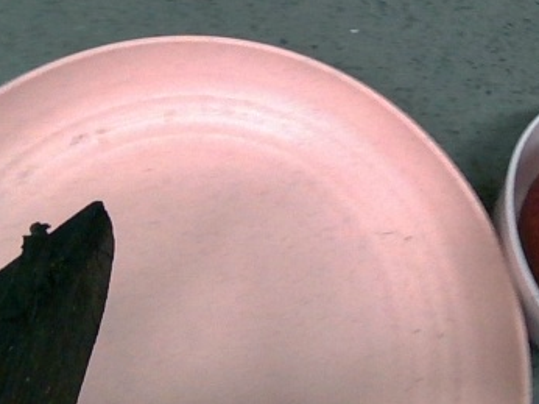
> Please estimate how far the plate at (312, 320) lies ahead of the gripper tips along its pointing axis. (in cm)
The plate at (312, 320): 8 centimetres.
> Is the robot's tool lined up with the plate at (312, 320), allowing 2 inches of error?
no
